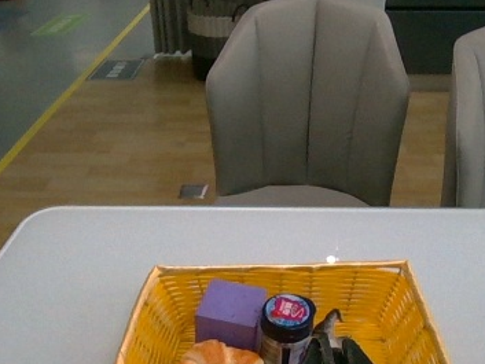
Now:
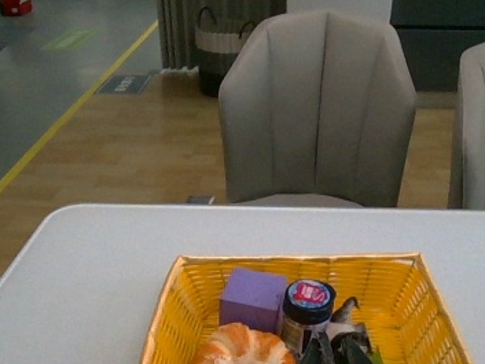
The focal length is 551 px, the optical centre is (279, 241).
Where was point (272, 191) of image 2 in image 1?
[262, 184]
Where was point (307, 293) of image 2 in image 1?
[285, 309]
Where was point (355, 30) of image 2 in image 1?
[344, 18]
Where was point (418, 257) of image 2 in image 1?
[405, 265]
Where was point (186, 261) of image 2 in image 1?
[162, 272]
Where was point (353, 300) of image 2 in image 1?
[336, 312]
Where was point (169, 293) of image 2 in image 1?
[143, 307]
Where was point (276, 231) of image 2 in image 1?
[261, 233]
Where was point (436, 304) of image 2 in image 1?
[422, 317]
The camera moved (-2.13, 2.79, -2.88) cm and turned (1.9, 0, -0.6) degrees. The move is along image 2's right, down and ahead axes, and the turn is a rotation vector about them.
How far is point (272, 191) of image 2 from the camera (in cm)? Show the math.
Same point in image 1: (262, 184)
Lens distortion: small
Corrected for the turn = (262, 184) rotated by (-1.9, 0, 0.6) degrees = (263, 202)
Disparity in y = 202 - 191 = 11 px
Pixels from centre = 202 - 241 = -39 px
Depth = (focal length * move down - pixels from centre * move ahead) / disparity = (551 * 2.79 - (-39) * (-2.88)) / 11 = (1537.29 - 112.32) / 11 = 1424.97 / 11 = 129.5 cm
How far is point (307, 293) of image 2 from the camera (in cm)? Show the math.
Same point in image 1: (285, 309)
Lens distortion: small
Corrected for the turn = (285, 309) rotated by (-1.9, 0, 0.6) degrees = (284, 328)
Disparity in y = 328 - 293 = 35 px
Pixels from centre = 328 - 241 = 87 px
Depth = (focal length * move down - pixels from centre * move ahead) / disparity = (551 * 2.79 - 87 * (-2.88)) / 35 = (1537.29 - (-250.56)) / 35 = 1787.85 / 35 = 51.1 cm
